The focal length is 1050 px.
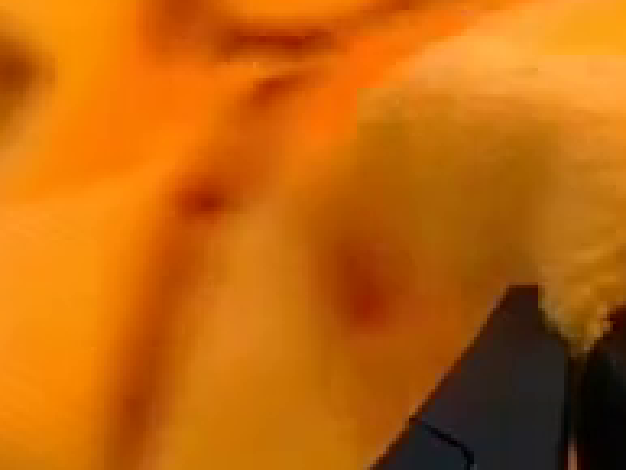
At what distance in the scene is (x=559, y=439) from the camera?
0.236ft

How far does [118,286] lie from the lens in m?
0.155

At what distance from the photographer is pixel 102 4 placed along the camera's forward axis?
0.184 metres

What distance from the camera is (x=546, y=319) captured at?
9.5cm

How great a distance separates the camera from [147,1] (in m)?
0.189

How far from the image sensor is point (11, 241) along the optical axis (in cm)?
15.9

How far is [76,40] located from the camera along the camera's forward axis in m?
0.179
